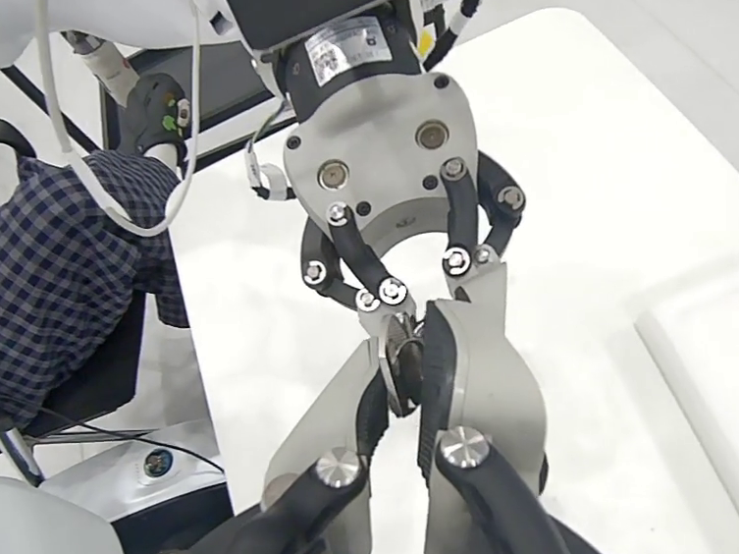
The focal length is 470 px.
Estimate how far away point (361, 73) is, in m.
0.17
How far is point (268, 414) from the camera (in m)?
0.47
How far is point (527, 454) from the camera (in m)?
0.09
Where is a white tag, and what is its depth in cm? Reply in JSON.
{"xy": [358, 41], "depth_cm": 16.8}
